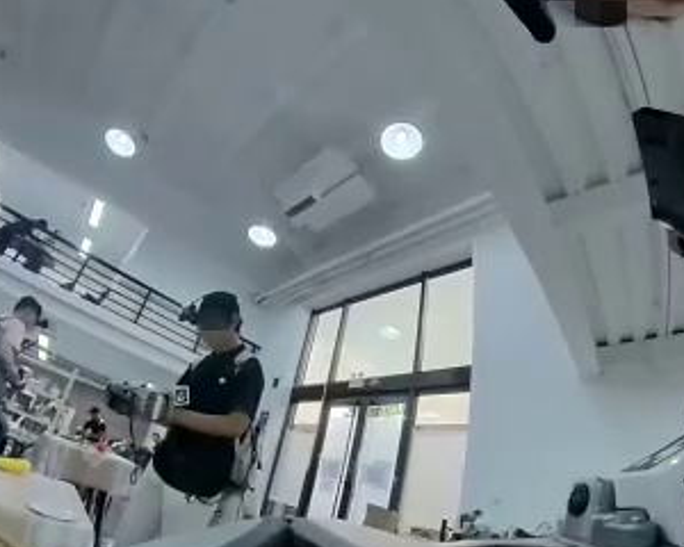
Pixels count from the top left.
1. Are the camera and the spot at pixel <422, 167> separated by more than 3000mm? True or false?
true
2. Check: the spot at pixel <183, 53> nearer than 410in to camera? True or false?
true
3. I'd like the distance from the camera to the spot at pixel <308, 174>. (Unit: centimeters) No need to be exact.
509
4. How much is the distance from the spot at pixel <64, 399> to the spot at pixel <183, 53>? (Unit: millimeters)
5380
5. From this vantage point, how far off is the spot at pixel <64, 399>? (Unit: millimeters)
3945
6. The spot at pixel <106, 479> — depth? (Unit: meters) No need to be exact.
1.68
